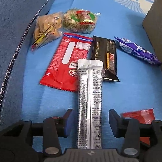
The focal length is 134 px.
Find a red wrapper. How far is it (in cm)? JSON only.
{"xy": [67, 60], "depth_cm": 21.7}
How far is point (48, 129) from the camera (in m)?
0.081
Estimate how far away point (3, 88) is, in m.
0.133
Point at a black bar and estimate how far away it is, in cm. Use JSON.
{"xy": [105, 56], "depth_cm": 23.2}
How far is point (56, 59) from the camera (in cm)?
21.6
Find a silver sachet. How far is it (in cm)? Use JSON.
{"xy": [90, 96], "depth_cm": 16.2}
